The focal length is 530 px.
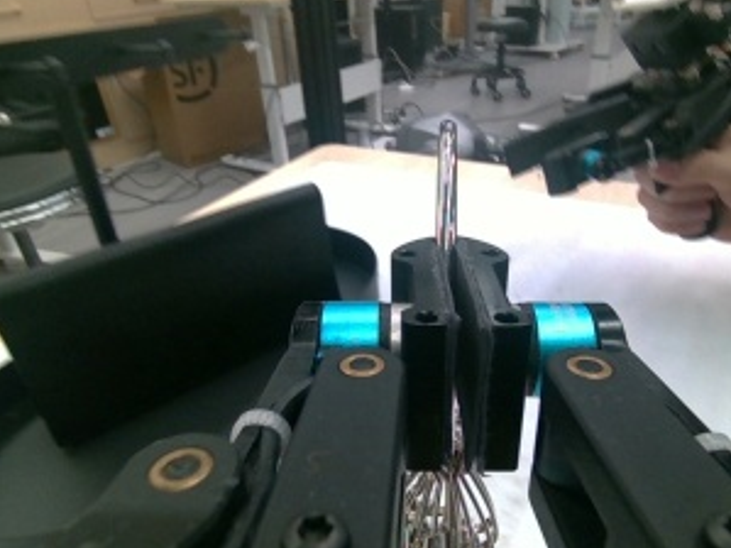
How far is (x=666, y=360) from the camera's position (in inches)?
12.54

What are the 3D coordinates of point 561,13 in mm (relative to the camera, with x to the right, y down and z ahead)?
(1579, -2101, 4184)

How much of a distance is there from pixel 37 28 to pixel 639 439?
8.850ft

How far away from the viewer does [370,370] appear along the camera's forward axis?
7.3 cm

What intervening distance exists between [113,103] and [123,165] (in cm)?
28.4

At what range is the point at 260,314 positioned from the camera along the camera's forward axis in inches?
13.74

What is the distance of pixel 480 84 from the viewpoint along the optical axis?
141.78 inches

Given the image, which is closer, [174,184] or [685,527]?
[685,527]

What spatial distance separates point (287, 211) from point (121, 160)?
2.580m

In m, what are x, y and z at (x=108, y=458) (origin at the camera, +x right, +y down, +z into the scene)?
(-0.137, 0.099, 0.290)

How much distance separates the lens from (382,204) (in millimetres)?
550

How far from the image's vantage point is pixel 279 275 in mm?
350

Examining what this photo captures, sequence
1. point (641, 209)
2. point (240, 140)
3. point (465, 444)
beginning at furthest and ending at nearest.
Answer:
1. point (240, 140)
2. point (641, 209)
3. point (465, 444)

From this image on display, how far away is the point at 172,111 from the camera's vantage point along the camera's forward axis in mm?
2405

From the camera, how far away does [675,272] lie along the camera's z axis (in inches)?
15.82

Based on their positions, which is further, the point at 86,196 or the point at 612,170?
the point at 86,196

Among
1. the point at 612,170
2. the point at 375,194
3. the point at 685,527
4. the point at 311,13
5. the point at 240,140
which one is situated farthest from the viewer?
the point at 240,140

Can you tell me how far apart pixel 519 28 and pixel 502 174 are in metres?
3.584

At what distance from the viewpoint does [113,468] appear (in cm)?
28.5

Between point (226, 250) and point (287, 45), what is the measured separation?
2219 mm

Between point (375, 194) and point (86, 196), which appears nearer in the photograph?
point (86, 196)

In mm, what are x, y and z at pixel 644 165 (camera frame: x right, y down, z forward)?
(156, -61, 288)

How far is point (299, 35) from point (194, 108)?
127.8 centimetres
